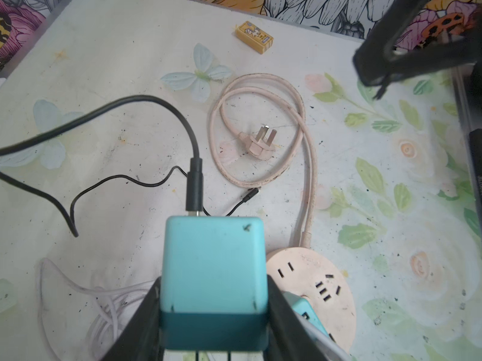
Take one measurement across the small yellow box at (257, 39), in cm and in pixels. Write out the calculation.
Actual size ≈ 6.8 cm
Endpoints: (237, 25), (269, 47)
Size in the image = √((269 - 237)² + (47 - 25)²) = 39 px
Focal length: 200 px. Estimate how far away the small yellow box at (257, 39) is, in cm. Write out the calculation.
Distance from the camera = focal length · actual size / size in the image = 200 · 6.8 / 39 = 34.9 cm
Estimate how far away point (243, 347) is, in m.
0.072
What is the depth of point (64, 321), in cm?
21.2
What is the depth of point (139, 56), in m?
0.345
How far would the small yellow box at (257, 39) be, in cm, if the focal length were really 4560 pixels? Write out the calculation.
Distance from the camera = focal length · actual size / size in the image = 4560 · 6.8 / 39 = 795.1 cm
